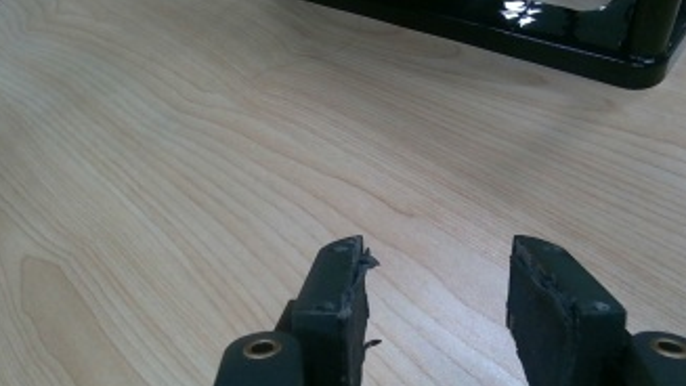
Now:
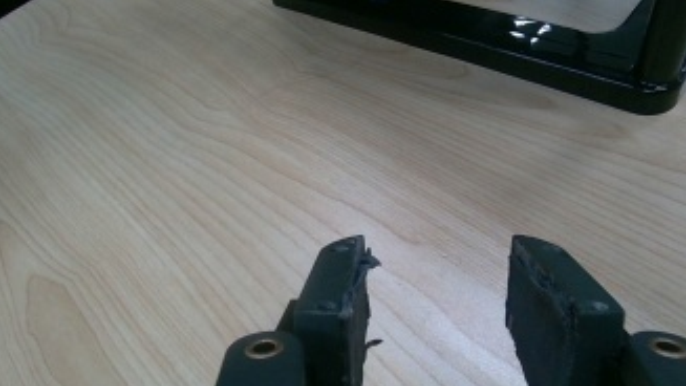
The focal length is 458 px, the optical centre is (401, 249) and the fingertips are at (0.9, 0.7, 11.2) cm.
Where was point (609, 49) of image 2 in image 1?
[598, 26]
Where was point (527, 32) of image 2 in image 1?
[517, 11]
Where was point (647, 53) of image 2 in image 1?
[635, 29]
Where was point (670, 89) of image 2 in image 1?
[657, 62]
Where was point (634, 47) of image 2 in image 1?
[622, 24]
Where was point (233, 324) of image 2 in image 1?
[231, 298]
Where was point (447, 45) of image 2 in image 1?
[439, 25]
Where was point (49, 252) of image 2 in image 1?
[42, 233]
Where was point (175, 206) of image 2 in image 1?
[170, 186]
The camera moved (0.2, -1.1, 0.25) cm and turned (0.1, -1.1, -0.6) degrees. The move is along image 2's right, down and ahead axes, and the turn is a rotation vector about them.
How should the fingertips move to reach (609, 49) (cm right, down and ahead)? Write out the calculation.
Match in image 1: (598, 26)
Lens distortion: small
Corrected for the turn = (598, 26) rotated by (-0.1, 1.1, 0.6) degrees = (611, 27)
Shift in y = 27 - 49 = -22 px
Pixels from centre = 27 - 249 = -222 px
Depth = (focal length · move down - pixels from centre · move ahead) / shift = (458 · (-1.1) - (-222) · 0.25) / (-22) = (-503.8 - (-55.5)) / (-22) = -448.3 / (-22) = 20.4 cm
Right of the camera = (x - centre x) · depth / focal length = (609 - 401) · 20.4 / 458 = 9.3 cm
Down from the camera = (y - centre y) · depth / focal length = (49 - 249) · 20.4 / 458 = -8.9 cm
From the fingertips = (right, down, depth) - fingertips = (9.3, -8.9, 20.4) - (0.9, 0.7, 11.2) = (8.4, -9.6, 9.2) cm
Between the fingers? no
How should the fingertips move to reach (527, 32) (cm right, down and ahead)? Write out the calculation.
Match in image 1: (517, 11)
Lens distortion: small
Corrected for the turn = (517, 11) rotated by (-0.1, 1.1, 0.6) degrees = (529, 12)
Shift in y = 12 - 32 = -20 px
Pixels from centre = 12 - 249 = -237 px
Depth = (focal length · move down - pixels from centre · move ahead) / shift = (458 · (-1.1) - (-237) · 0.25) / (-20) = (-503.8 - (-59.25)) / (-20) = -444.55 / (-20) = 22.2 cm
Right of the camera = (x - centre x) · depth / focal length = (527 - 401) · 22.2 / 458 = 6.1 cm
Down from the camera = (y - centre y) · depth / focal length = (32 - 249) · 22.2 / 458 = -10.5 cm
From the fingertips = (right, down, depth) - fingertips = (6.1, -10.5, 22.2) - (0.9, 0.7, 11.2) = (5.2, -11.2, 11.0) cm
Between the fingers? no
